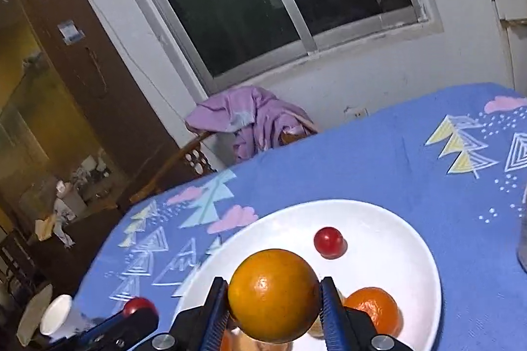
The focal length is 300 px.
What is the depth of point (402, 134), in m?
0.419
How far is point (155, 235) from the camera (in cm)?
53.8
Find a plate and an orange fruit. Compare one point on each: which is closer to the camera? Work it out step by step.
Plate: pixel (388, 254), depth ≈ 27.1 cm
Orange fruit: pixel (273, 287), depth ≈ 10.3 cm
Comparison: 10.3 < 27.1
Closer: orange fruit
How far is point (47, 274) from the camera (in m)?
1.503
